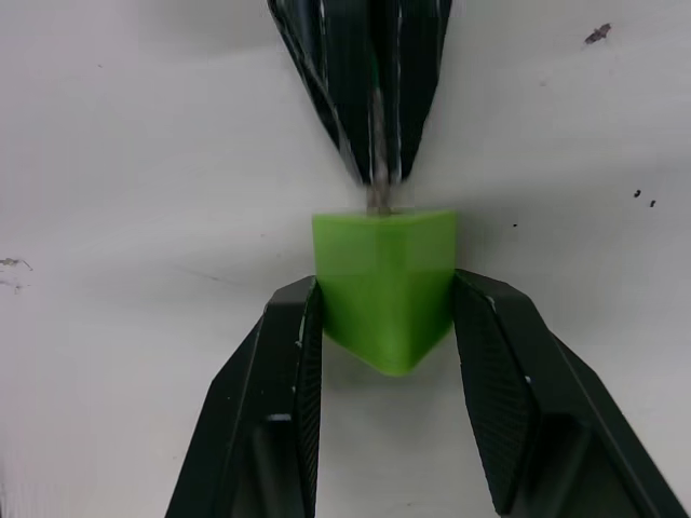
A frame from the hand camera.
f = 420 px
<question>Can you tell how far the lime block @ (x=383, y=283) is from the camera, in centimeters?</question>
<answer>It's 8.0 cm away.</answer>
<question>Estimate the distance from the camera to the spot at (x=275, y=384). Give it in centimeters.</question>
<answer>Its depth is about 6.2 cm.</answer>
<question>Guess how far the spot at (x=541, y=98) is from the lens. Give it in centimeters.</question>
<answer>Roughly 9.9 cm.</answer>
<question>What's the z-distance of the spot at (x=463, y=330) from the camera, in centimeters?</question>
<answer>Roughly 8.6 cm from the viewpoint.</answer>
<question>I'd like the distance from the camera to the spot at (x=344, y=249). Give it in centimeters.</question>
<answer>It's roughly 8.6 cm from the lens.</answer>
